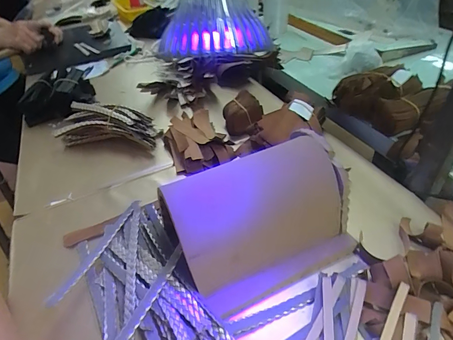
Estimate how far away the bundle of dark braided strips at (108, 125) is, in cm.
60.7
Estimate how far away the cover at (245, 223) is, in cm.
36.1
